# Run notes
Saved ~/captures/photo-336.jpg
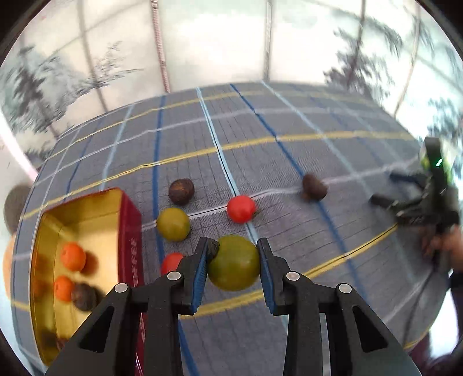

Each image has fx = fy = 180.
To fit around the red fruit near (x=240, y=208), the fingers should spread 3.1 cm.
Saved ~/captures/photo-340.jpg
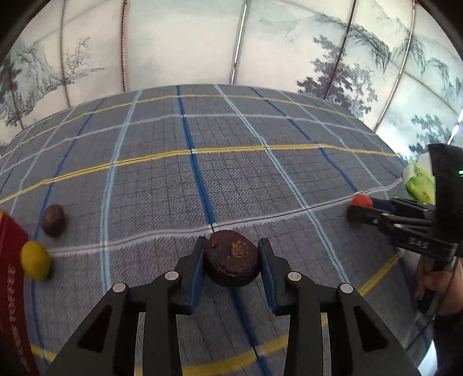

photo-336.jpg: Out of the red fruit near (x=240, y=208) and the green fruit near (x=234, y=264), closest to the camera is the green fruit.
